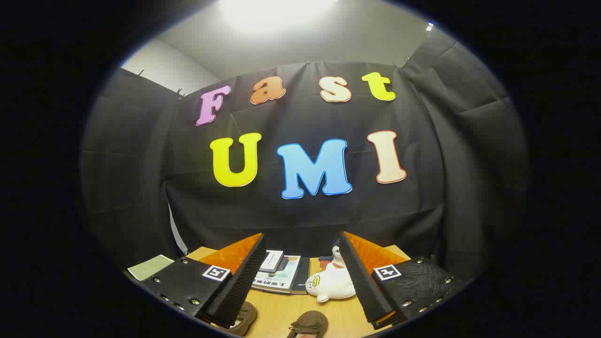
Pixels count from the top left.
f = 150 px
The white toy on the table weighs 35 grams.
(1) I want the one farther from the camera, the white duck toy at (x=331, y=284) or the spot at pixel (x=310, y=103).
Solution: the spot at pixel (x=310, y=103)
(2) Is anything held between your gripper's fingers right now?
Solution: No, your gripper's fingers are open and aren't holding anything.
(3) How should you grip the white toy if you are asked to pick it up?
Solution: Gently, around its body
(4) Not the pixel distance, the real one: how far is the spot at pixel (x=310, y=228) from the square black-and-white marker at (x=216, y=272), in cm?
Solution: ~70.8 cm
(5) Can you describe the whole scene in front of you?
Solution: A wide round view shows a black cloth backdrop with colourful letters on it, lit by a bright light overhead. Below it is a wooden table with a white toy, some flat printed items and a few brown objects. Two dark gripper fingers with orange parts reach in from the left and right.
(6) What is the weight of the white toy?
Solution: 35 grams
